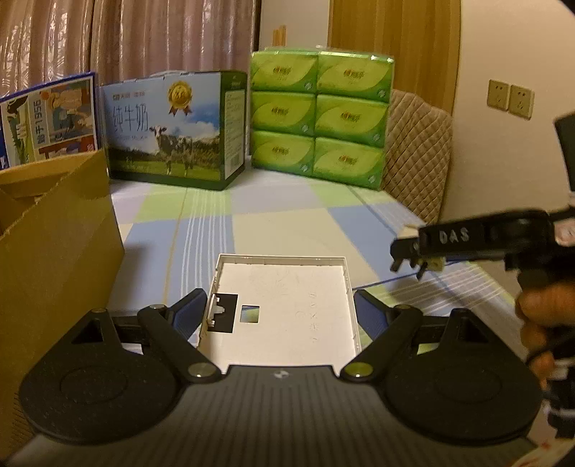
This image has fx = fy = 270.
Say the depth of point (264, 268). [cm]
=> 17.0 cm
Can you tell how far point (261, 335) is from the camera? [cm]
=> 13.5 cm
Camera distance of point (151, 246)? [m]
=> 0.300 m
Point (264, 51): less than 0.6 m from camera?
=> yes
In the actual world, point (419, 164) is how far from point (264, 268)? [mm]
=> 702 mm
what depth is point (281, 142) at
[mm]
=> 499 mm
